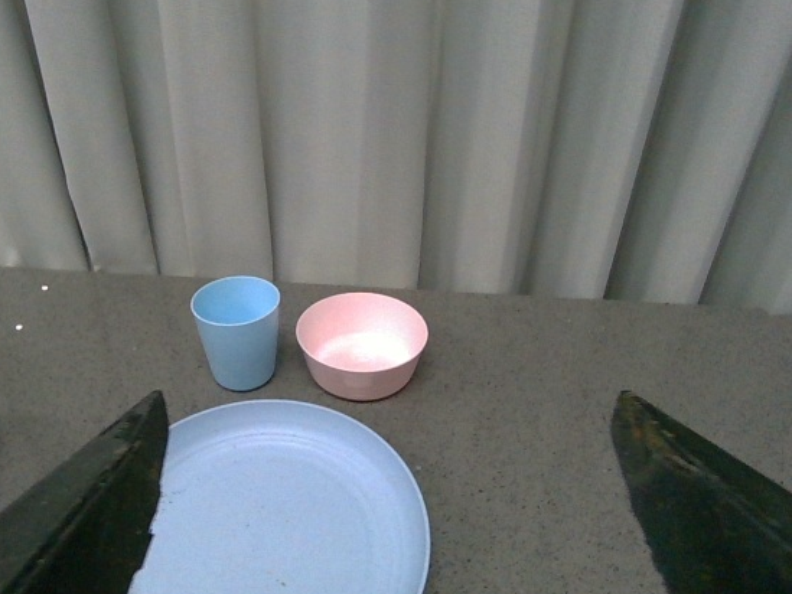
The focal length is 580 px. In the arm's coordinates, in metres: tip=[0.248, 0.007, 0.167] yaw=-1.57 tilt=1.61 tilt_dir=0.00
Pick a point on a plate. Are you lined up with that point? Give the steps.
Plate: at (287, 516)
Going straight down, the gripper lands: below the image
Error right in the image: about -0.045 m
Error up in the image: about 0.195 m
Image right, in the arm's axes = (cos(yaw), sin(yaw)) = (cos(-1.57), sin(-1.57)) = (0.001, -1.000)
Image up, in the arm's axes = (-sin(yaw), cos(yaw)) = (1.000, 0.001)
Move = error right * image right + error up * image up = -0.045 * (0.001, -1.000) + 0.195 * (1.000, 0.001) = (0.195, 0.045) m
Target = tip + move = (0.248, 0.007) + (0.195, 0.045) = (0.443, 0.052) m
Length of the move = sqrt(0.195^2 + 0.045^2) = 0.200 m
Lined up (within 0.02 m)? 0.200 >= 0.02, so no
